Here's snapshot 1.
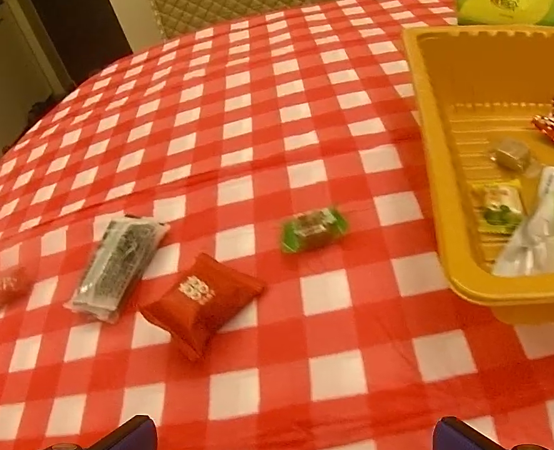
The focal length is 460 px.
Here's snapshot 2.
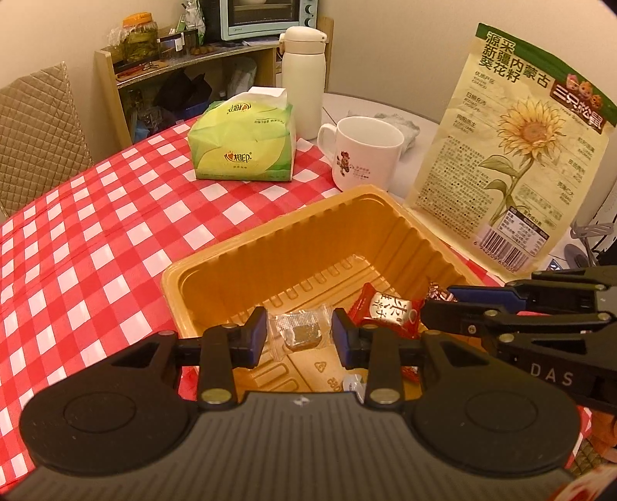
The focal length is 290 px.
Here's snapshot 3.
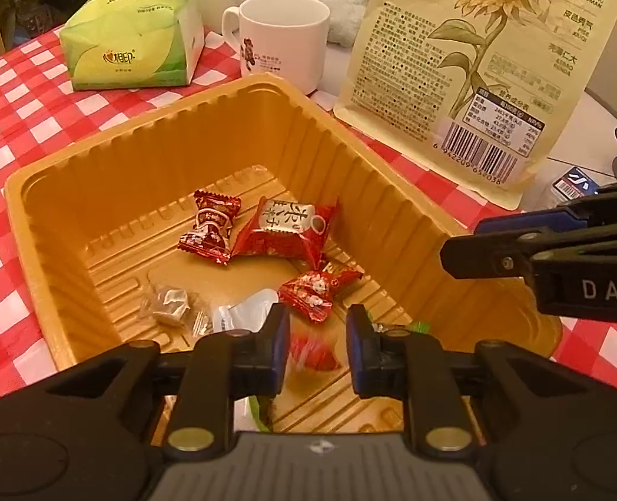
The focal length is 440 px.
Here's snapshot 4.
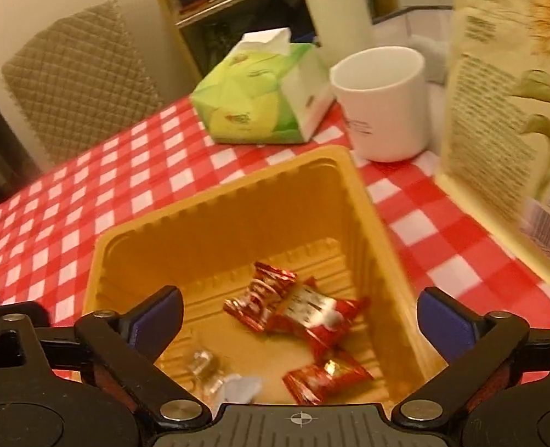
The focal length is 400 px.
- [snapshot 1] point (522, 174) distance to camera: 289 millimetres
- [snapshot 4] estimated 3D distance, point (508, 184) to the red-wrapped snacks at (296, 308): 162 millimetres
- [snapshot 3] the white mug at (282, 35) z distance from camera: 337 millimetres
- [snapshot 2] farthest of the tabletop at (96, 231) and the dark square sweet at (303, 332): the tabletop
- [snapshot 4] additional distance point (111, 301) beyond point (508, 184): 50 millimetres
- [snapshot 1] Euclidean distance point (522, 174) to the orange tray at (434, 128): 92 millimetres
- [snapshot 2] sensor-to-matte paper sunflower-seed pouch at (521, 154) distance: 229 millimetres
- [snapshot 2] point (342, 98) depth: 607 millimetres
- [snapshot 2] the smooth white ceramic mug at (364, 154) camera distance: 303 millimetres
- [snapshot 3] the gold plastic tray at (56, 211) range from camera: 254 millimetres
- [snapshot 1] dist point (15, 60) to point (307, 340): 3170 millimetres
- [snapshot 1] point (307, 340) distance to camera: 246 millimetres
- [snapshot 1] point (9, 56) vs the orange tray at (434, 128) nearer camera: the orange tray at (434, 128)
